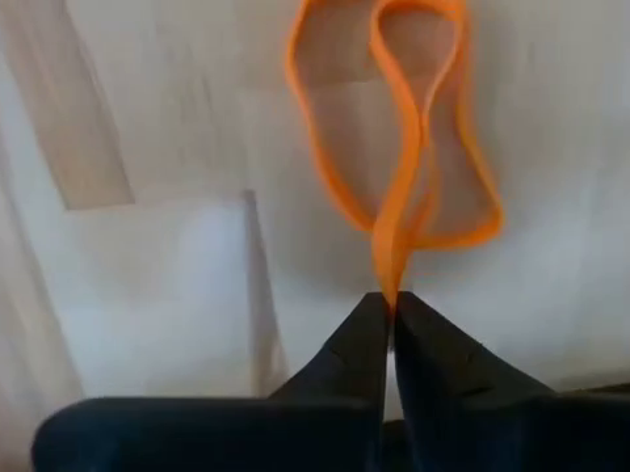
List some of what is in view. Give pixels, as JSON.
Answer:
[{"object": "orange rubber band", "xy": [393, 144]}]

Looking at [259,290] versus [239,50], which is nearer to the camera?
[239,50]

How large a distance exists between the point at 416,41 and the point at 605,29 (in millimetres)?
44

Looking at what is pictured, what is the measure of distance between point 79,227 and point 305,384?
7.5cm

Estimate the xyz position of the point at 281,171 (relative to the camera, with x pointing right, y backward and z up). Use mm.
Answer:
(-8, -102, 15)

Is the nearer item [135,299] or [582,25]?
[582,25]

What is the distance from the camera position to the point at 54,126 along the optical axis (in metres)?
0.10

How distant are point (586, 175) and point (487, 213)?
27 mm

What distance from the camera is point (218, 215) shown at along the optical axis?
4.18 inches

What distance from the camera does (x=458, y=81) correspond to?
94 mm

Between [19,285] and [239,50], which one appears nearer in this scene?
[239,50]

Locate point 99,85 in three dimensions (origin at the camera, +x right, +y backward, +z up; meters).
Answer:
(-0.045, -0.094, 0.032)

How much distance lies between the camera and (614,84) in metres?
0.10

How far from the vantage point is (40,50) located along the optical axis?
0.297 feet

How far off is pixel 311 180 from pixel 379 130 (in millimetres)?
20

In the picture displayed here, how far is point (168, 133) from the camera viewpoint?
0.10 m

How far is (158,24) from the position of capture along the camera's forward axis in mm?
89

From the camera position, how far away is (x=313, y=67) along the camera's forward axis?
9.3 centimetres
